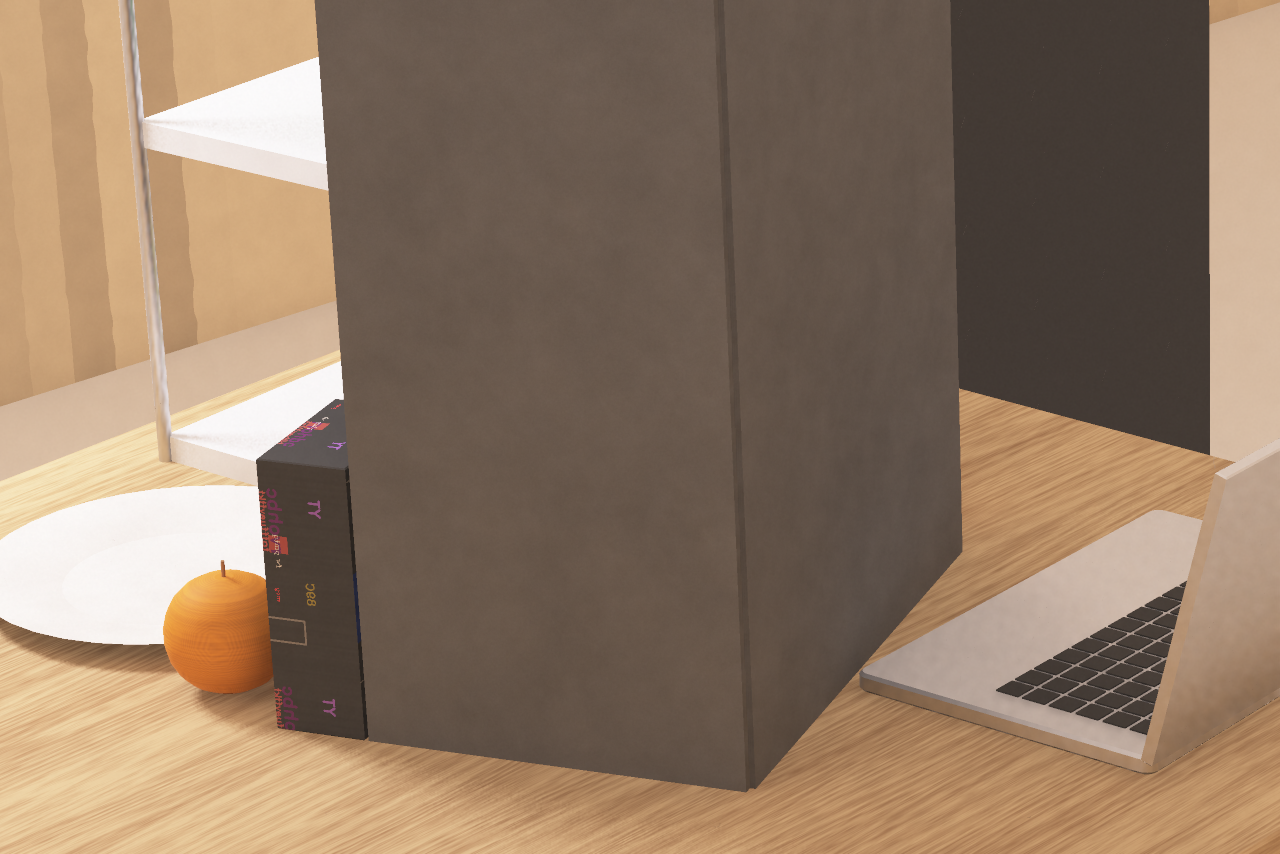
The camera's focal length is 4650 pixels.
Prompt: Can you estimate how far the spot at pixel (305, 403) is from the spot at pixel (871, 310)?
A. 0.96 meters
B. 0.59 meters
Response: B. 0.59 meters

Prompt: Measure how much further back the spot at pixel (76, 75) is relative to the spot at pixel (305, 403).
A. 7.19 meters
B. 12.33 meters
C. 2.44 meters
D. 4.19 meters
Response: C. 2.44 meters

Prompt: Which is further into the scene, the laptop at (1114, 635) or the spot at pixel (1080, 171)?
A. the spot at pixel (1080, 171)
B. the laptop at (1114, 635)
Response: A. the spot at pixel (1080, 171)

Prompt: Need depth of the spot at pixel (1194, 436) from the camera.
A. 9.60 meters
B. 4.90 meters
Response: B. 4.90 meters

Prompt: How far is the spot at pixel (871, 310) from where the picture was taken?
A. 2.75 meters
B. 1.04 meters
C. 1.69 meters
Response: A. 2.75 meters

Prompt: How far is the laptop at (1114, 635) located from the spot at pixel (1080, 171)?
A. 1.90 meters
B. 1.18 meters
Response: A. 1.90 meters

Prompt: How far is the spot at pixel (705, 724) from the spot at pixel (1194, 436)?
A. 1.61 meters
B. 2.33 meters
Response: B. 2.33 meters

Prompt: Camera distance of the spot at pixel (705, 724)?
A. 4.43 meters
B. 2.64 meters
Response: B. 2.64 meters

